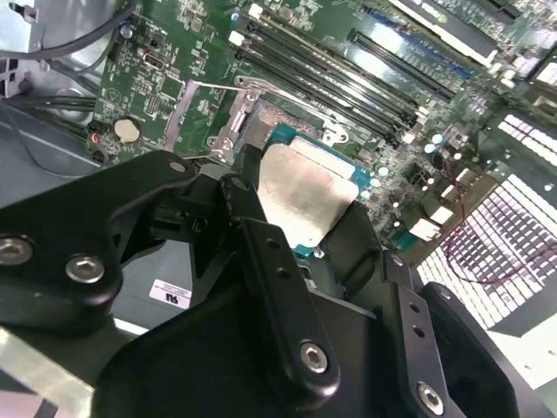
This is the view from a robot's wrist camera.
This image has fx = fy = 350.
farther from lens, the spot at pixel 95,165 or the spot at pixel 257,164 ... spot at pixel 95,165
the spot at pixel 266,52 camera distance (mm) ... 251
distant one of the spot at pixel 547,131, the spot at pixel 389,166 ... spot at pixel 389,166
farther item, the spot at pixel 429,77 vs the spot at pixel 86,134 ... spot at pixel 86,134
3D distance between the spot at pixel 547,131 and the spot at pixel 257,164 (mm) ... 206
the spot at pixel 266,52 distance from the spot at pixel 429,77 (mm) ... 124
